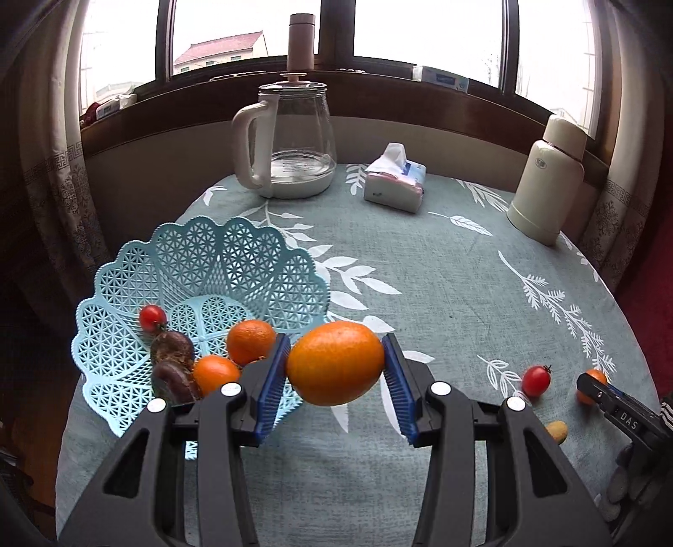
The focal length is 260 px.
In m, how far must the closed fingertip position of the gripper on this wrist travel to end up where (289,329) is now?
0.087

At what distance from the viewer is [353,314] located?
24.2 centimetres

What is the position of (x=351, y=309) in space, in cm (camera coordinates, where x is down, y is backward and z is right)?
(3.2, -24.7, 1.7)

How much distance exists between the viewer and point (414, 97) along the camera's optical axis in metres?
0.489

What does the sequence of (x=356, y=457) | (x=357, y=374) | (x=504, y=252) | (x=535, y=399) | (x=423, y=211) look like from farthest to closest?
(x=423, y=211), (x=504, y=252), (x=535, y=399), (x=356, y=457), (x=357, y=374)

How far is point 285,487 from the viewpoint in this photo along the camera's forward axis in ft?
0.404

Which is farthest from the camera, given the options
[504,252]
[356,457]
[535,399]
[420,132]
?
[420,132]

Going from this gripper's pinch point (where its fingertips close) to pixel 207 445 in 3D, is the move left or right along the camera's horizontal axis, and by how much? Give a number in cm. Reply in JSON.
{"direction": "left", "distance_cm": 3.2}

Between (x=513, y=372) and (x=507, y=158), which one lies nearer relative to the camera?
(x=513, y=372)

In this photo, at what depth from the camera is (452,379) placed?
193 mm

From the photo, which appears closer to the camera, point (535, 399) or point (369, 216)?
point (535, 399)

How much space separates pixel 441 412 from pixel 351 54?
0.799m

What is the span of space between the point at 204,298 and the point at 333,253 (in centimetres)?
15.5

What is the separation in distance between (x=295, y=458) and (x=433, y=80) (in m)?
0.717

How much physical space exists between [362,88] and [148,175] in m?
0.644

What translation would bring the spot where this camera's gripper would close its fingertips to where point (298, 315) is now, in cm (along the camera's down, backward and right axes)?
(-0.2, -8.0, -2.9)

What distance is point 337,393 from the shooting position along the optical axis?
98 mm

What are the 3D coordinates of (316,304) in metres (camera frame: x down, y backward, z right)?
(0.022, -0.198, -0.013)

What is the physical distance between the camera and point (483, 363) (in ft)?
0.672

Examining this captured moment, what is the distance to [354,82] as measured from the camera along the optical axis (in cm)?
47.6

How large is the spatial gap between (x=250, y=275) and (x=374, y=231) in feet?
0.570

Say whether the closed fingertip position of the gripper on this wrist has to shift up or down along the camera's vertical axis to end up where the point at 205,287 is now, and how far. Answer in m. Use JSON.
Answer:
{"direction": "up", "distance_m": 0.023}

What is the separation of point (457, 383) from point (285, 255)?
0.191 meters

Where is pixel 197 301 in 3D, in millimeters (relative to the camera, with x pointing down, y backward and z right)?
(25, -230, -135)

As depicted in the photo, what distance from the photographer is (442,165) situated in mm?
593

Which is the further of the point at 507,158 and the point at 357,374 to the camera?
the point at 507,158

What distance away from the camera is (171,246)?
22.6 centimetres
